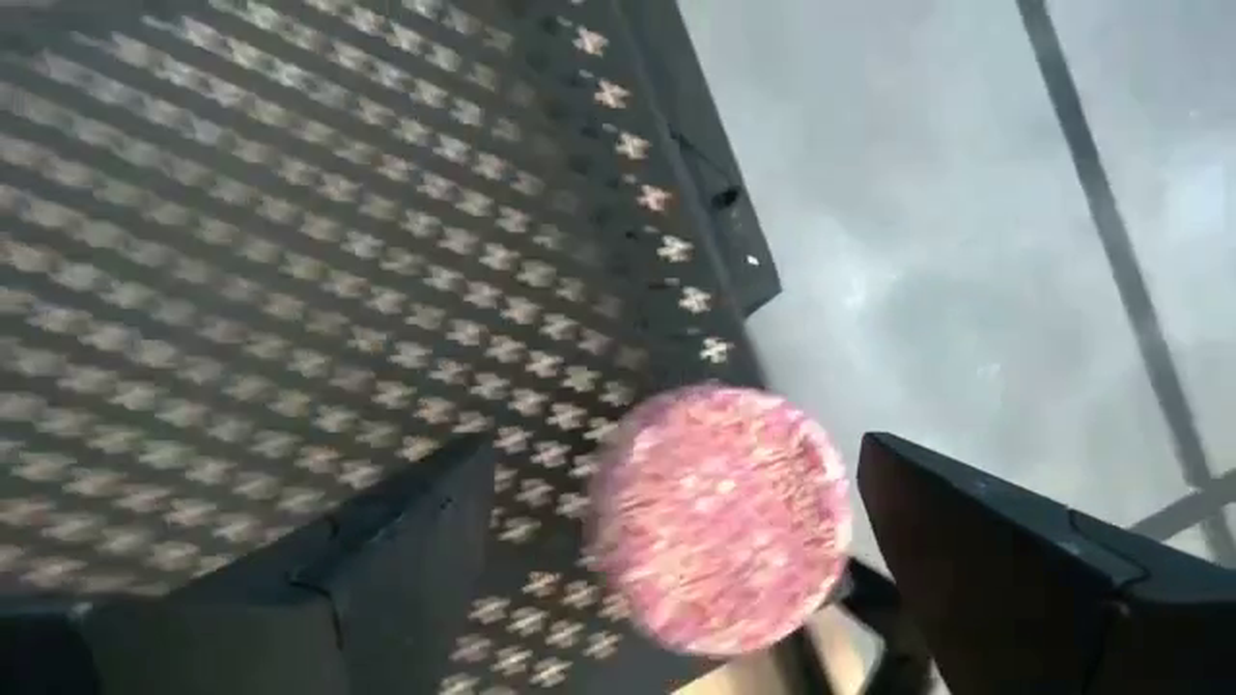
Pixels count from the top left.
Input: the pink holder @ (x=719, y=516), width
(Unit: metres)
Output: around 0.063 metres
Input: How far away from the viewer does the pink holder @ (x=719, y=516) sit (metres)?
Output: around 0.144 metres
